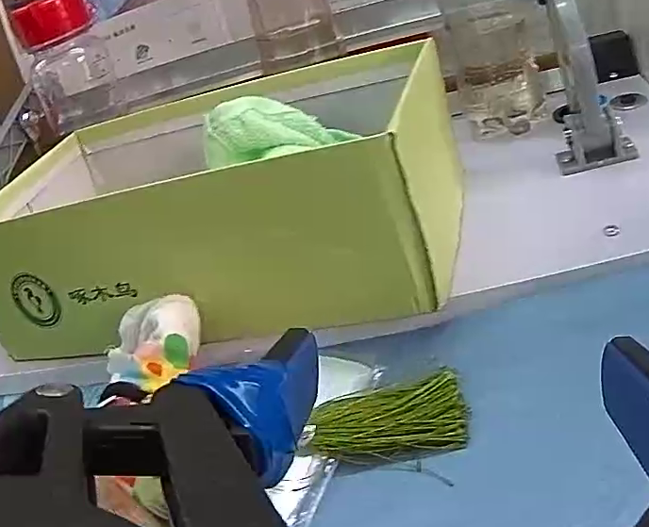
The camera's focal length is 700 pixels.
[request] I want the one farther from the camera, pixel (333, 39) or pixel (266, 319).
[reply] pixel (333, 39)
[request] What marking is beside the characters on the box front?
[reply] A round dark logo
[request] Pixel (529, 464) and the green box @ (237, 256): which is further from the camera?
[reply] green box @ (237, 256)
[request] the depth at the green tassel @ (397, 412) in centimetres? Round it. Just the number.
[reply] 28
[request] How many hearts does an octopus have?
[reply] An octopus has three hearts.
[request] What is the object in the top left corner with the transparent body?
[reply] It is a clear jar or bottle with a lid.
[request] How much is the distance from the green box @ (237, 256) to the green tassel @ (397, 412) in centimetres? Round it. Just the number.
[reply] 10
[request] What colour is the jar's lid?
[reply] Red
